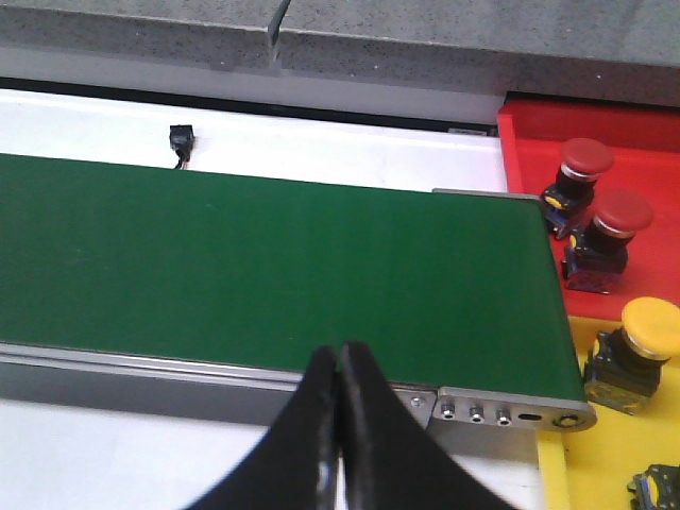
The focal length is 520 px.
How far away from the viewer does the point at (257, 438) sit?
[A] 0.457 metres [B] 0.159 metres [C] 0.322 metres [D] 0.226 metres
[C]
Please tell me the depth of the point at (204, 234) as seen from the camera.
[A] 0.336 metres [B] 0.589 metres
[A]
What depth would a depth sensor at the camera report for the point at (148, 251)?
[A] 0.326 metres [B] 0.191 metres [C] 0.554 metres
[A]
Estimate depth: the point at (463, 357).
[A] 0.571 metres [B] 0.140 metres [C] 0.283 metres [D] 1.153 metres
[C]
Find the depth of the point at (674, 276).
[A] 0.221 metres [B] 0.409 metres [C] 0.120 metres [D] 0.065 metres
[B]
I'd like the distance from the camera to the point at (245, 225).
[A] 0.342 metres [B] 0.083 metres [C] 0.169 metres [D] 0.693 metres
[A]
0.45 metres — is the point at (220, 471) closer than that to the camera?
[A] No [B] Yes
[B]
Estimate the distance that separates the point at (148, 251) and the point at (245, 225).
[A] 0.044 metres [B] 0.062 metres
[B]
